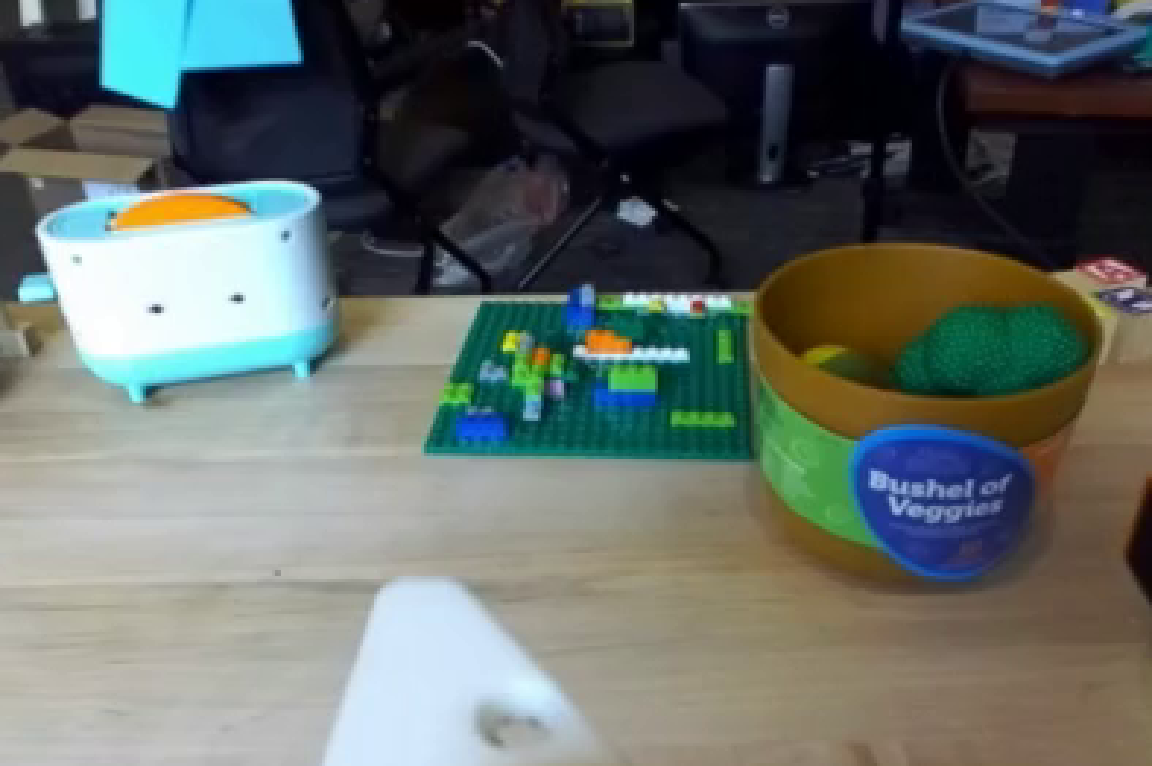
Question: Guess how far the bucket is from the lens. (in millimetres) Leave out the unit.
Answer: 404

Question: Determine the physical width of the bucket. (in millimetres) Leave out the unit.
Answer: 122

